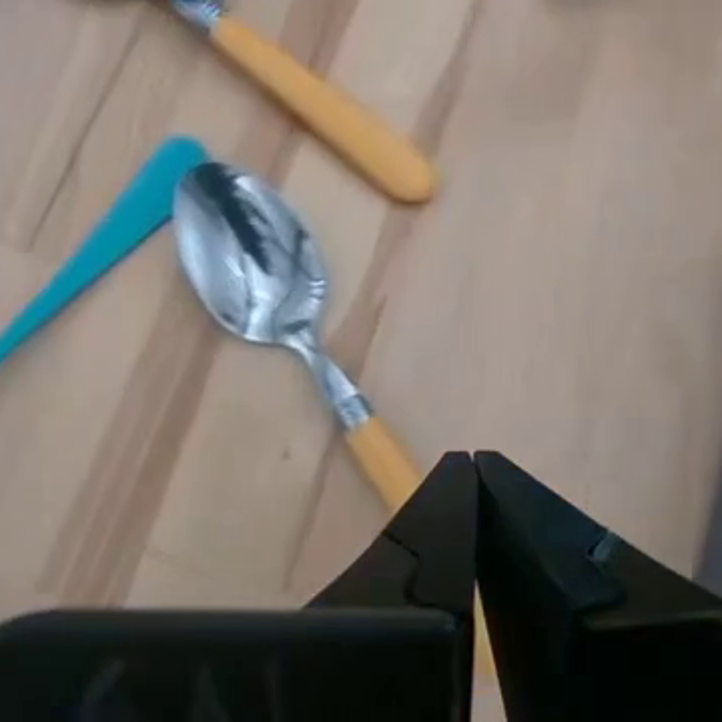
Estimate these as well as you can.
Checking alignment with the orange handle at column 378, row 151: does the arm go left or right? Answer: Left.
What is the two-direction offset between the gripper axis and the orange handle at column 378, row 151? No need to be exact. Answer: Left by 1 in, up by 2 in.
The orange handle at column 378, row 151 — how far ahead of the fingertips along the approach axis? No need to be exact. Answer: About 6 in.
